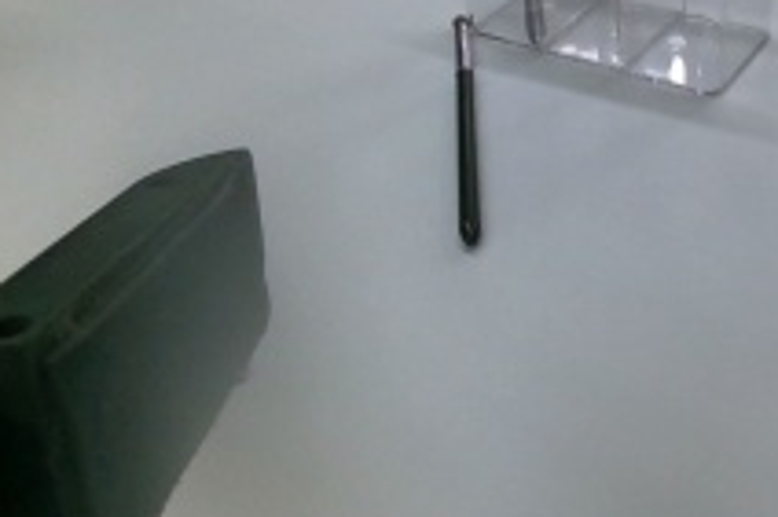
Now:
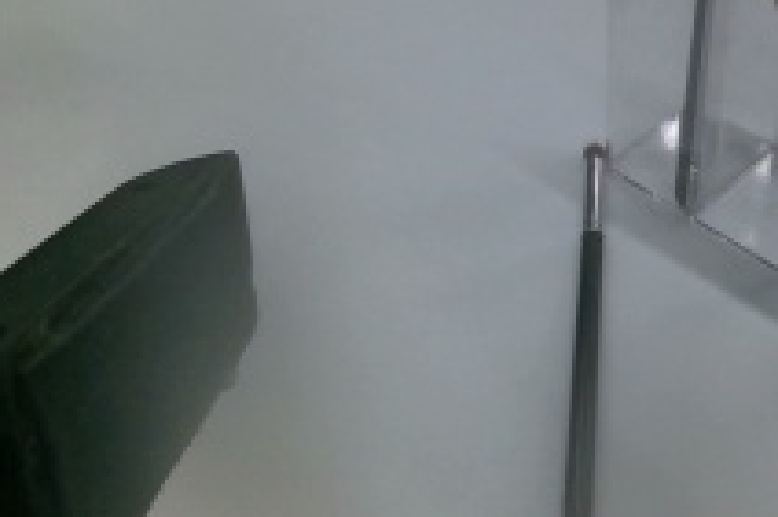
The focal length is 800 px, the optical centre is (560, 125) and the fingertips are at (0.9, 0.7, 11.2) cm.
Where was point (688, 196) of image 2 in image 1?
[536, 28]
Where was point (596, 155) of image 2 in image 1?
[462, 23]
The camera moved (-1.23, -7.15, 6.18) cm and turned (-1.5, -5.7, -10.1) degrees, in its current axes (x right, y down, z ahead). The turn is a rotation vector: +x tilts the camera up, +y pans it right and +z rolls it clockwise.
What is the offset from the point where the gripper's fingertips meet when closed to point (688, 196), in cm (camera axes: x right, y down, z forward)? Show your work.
In image 1: (536, 28)
Lens distortion: small
With the camera's turn undone = (536, 28) rotated by (1.5, 5.7, 10.1) degrees = (635, 11)
Shift in y = 11 - 196 = -185 px
Pixels from centre = 11 - 125 = -114 px
Depth = (focal length × move down - pixels from centre × move ahead) / shift = (800 × (-7.15) - (-114) × 6.18) / (-185) = (-5720 - (-704.52)) / (-185) = -5015.48 / (-185) = 27.1 cm
Right of the camera = (x - centre x) × depth / focal length = (688 - 560) × 27.1 / 800 = 4.3 cm
Down from the camera = (y - centre y) × depth / focal length = (196 - 125) × 27.1 / 800 = 2.4 cm
From the fingertips = (right, down, depth) - fingertips = (4.3, 2.4, 27.1) - (0.9, 0.7, 11.2) = (3.4, 1.7, 15.9) cm
Would the fingertips close on that exact spot? no
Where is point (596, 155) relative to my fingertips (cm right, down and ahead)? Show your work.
In image 1: (462, 23)
Lens distortion: small
With the camera's turn undone = (462, 23) rotated by (1.5, 5.7, 10.1) degrees = (563, -6)
Shift in y = -6 - 155 = -161 px
Pixels from centre = -6 - 125 = -131 px
Depth = (focal length × move down - pixels from centre × move ahead) / shift = (800 × (-7.15) - (-131) × 6.18) / (-161) = (-5720 - (-809.58)) / (-161) = -4910.42 / (-161) = 30.5 cm
Right of the camera = (x - centre x) × depth / focal length = (596 - 560) × 30.5 / 800 = 1.4 cm
Down from the camera = (y - centre y) × depth / focal length = (155 - 125) × 30.5 / 800 = 1.1 cm
From the fingertips = (right, down, depth) - fingertips = (1.4, 1.1, 30.5) - (0.9, 0.7, 11.2) = (0.5, 0.4, 19.3) cm
Would the fingertips close on that exact spot? no
